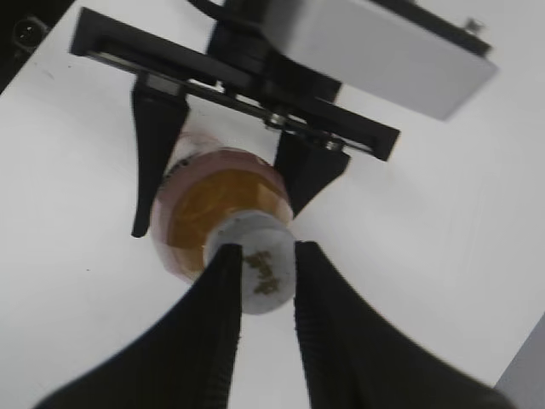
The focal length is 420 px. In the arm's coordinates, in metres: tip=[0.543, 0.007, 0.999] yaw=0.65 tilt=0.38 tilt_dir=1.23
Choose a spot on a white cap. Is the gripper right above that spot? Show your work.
White cap: pixel (267, 242)
Spot straight below the gripper: (270, 276)
Gap right in the picture: about -0.001 m
Gap up in the picture: about 0.011 m
Picture right, in the arm's axes = (cos(yaw), sin(yaw)) = (cos(0.65), sin(0.65)) = (0.796, 0.605)
Picture up, in the arm's axes = (-sin(yaw), cos(yaw)) = (-0.605, 0.796)
Move = gap right * picture right + gap up * picture up = -0.001 * (0.796, 0.605) + 0.011 * (-0.605, 0.796) = (-0.007, 0.008) m
Target = tip + move = (0.543, 0.007) + (-0.007, 0.008) = (0.536, 0.015) m
Distance to move = sqrt((-0.007)^2 + 0.008^2) = 0.011 m
Lined up (within 0.02 m)? 0.011 < 0.02, so yes
